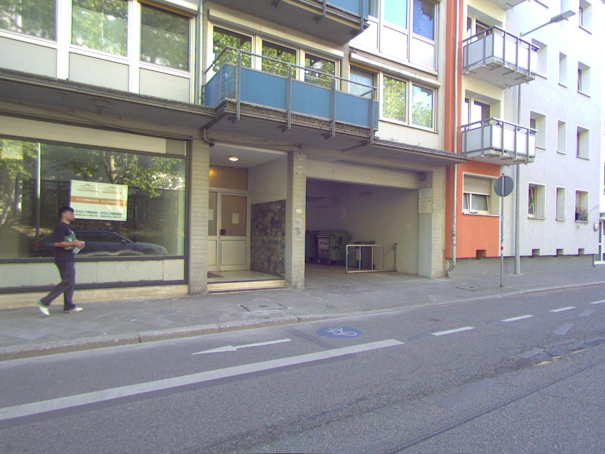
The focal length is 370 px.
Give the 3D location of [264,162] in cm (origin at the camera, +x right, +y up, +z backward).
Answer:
(-111, 177, -1071)

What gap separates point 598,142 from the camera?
724 inches

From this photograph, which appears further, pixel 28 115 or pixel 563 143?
pixel 563 143

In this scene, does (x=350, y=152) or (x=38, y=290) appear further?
(x=350, y=152)

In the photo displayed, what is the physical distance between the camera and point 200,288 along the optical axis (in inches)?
322

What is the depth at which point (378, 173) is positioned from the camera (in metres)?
11.8

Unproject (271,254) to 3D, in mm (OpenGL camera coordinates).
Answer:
(-862, -718, -10247)

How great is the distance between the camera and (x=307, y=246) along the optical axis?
16.6 m

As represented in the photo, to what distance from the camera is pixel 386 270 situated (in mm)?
12959

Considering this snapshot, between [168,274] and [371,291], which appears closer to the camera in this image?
[168,274]

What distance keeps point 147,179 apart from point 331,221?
8124 millimetres

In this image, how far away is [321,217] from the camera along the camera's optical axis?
17704 millimetres

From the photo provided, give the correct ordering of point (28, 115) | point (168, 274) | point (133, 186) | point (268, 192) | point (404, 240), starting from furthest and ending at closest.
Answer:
point (133, 186)
point (404, 240)
point (268, 192)
point (168, 274)
point (28, 115)

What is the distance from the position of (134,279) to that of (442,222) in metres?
9.61

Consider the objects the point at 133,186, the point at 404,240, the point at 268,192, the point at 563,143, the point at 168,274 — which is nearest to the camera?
the point at 168,274

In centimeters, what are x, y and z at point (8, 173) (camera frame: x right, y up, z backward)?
(-848, 148, -1047)

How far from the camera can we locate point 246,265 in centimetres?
1148

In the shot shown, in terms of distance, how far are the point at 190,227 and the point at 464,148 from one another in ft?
30.3

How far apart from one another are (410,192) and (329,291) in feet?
19.2

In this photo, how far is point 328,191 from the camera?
53.8ft

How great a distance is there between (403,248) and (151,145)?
9.12m

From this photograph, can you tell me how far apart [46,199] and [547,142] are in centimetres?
2313

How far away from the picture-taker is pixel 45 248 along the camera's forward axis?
5.93m
